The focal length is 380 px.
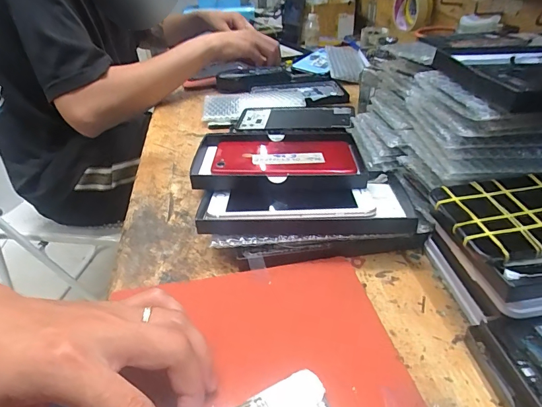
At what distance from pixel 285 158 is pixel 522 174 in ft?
0.714

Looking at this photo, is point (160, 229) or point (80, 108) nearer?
point (160, 229)

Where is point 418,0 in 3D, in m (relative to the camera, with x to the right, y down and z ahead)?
(0.270, -0.371, 0.689)

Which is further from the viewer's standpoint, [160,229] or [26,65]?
[26,65]

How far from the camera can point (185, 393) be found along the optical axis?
21.3 cm

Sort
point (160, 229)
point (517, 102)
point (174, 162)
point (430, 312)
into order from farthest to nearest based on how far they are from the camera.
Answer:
point (174, 162)
point (160, 229)
point (430, 312)
point (517, 102)

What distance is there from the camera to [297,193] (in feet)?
1.214

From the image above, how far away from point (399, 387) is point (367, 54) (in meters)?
0.722

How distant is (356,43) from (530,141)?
67.9 centimetres

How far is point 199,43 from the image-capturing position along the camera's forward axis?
66.1 cm

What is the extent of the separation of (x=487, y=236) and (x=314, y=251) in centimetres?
13.9

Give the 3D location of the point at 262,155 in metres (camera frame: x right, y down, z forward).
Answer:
(-0.010, -0.053, 0.417)

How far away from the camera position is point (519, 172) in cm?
29.1

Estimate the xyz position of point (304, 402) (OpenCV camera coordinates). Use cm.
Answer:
(2.1, 12.2, 22.9)

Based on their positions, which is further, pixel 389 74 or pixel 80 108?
pixel 80 108

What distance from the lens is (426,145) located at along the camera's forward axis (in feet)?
1.076

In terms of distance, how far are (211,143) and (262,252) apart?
0.174 meters

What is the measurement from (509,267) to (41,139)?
0.746 metres

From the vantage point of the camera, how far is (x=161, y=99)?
0.656m

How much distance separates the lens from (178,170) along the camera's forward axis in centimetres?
48.5

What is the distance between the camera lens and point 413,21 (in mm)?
676

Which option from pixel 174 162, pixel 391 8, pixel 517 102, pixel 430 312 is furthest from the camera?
pixel 391 8

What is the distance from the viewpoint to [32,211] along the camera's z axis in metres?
0.830
